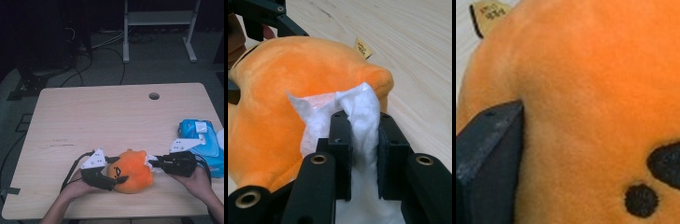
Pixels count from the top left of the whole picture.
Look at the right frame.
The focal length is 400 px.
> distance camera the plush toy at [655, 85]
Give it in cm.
The plush toy at [655, 85] sits about 8 cm away.
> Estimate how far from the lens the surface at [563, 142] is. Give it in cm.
8 cm, roughly.
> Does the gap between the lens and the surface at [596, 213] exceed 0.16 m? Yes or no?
no
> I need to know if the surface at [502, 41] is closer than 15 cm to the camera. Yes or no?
yes
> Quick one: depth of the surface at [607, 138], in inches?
3 in.
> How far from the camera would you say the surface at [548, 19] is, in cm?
It's about 9 cm away.
